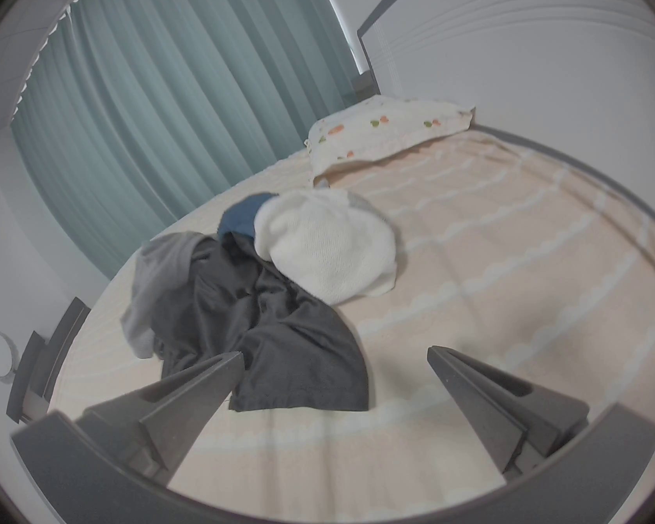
From this vantage point, how far off is the surface at (485, 146)?
a: 30 centimetres
b: 7 centimetres
c: 14 centimetres
a: 30 centimetres
The surface at (176, 225) — depth?
a: 147 centimetres
b: 103 centimetres
b: 103 centimetres
The surface at (316, 97) and the surface at (439, 249): which one is nearer to the camera?
a: the surface at (316, 97)
b: the surface at (439, 249)
b: the surface at (439, 249)
Can you tell how far the surface at (153, 184) is from the camera?
a: 122 centimetres
b: 85 centimetres
a: 122 centimetres
